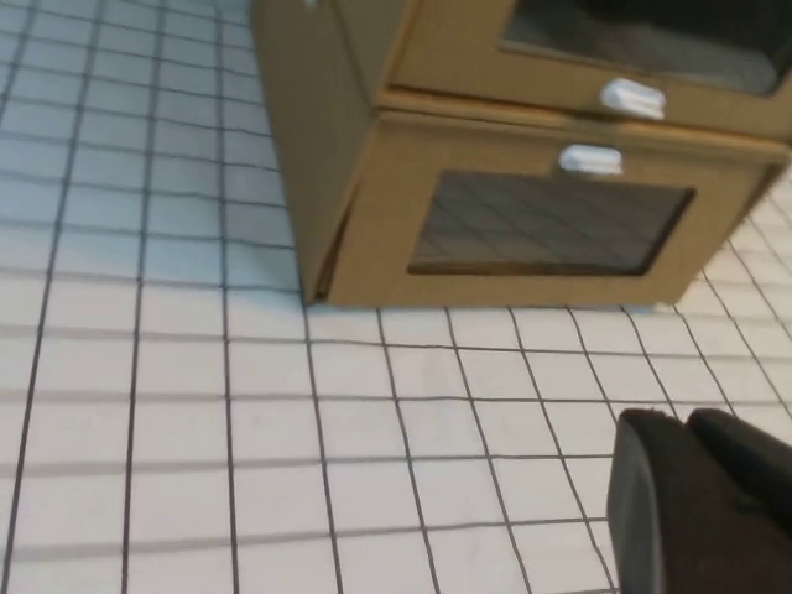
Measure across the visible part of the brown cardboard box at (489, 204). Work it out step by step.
Real size ≈ 31.4 cm
Edge pixels: (275, 137), (697, 270)
Apparent size = √((697 - 275)² + (270 - 137)²) = 442 px
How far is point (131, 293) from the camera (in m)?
0.435
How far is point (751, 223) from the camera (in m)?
0.681
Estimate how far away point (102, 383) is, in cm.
39.2
